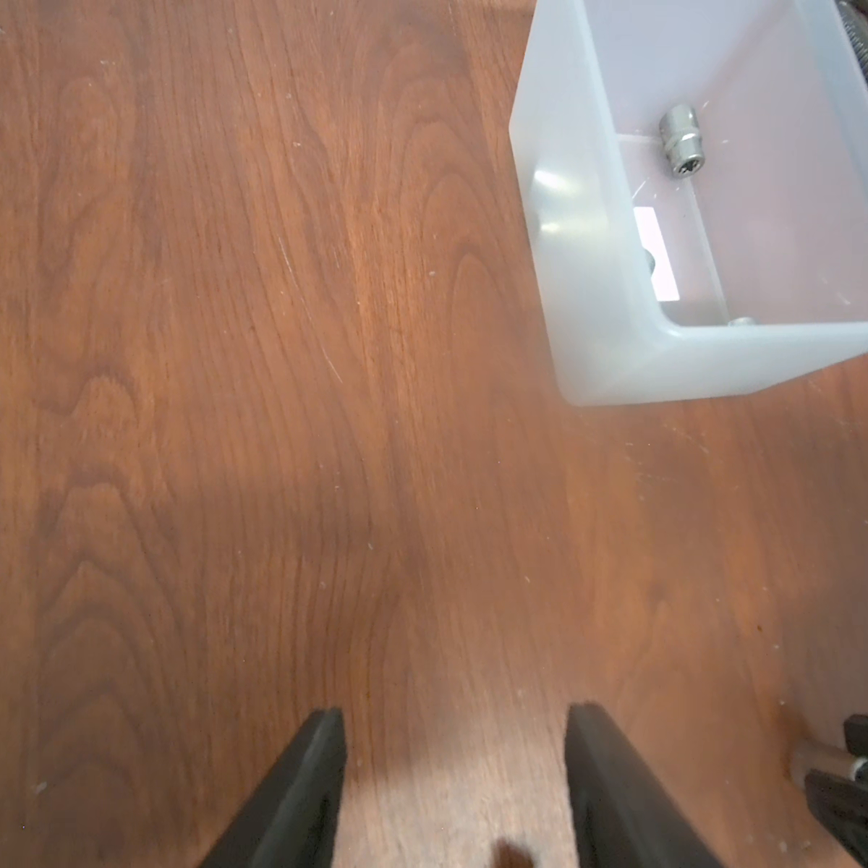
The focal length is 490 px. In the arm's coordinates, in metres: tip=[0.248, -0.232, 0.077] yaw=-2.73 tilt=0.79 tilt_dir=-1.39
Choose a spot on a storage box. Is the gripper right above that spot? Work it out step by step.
Storage box: at (618, 344)
Spot straight below the gripper: (413, 672)
Offset right in the image ≈ 0.050 m
Offset up in the image ≈ 0.088 m
Image right, in the arm's axes = (cos(yaw), sin(yaw)) = (cos(-2.73), sin(-2.73)) = (-0.916, -0.400)
Image up, in the arm's axes = (-sin(yaw), cos(yaw)) = (0.400, -0.916)
Move = offset right × image right + offset up × image up = 0.050 × (-0.916, -0.400) + 0.088 × (0.400, -0.916) = (-0.011, -0.101) m
Goal = tip + move = (0.248, -0.232) + (-0.011, -0.101) = (0.237, -0.333) m
Length of the move = √((-0.011)² + (-0.101)²) = 0.102 m
Lined up (within 0.02 m)? 0.102 ≥ 0.02, so no
